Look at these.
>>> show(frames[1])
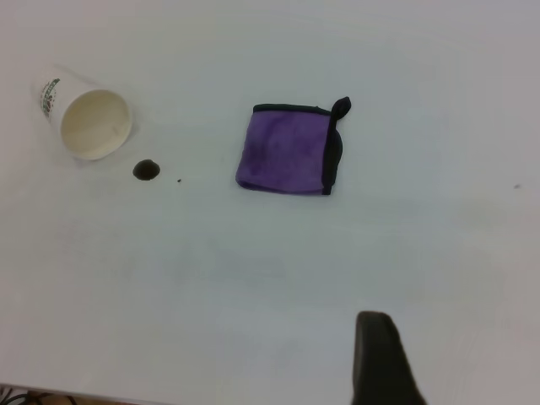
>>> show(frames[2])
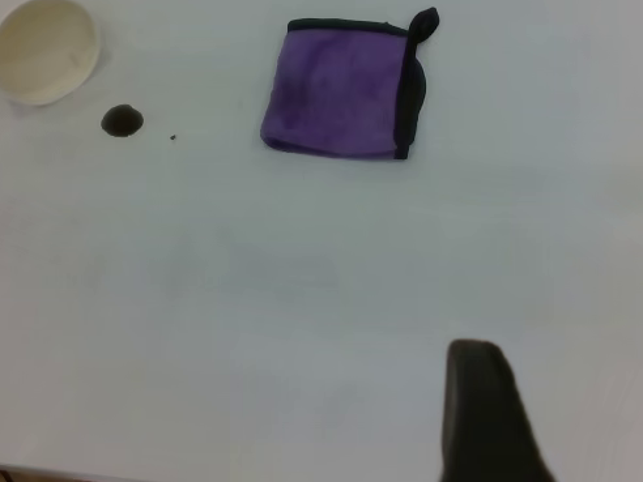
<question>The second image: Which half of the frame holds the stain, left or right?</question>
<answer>left</answer>
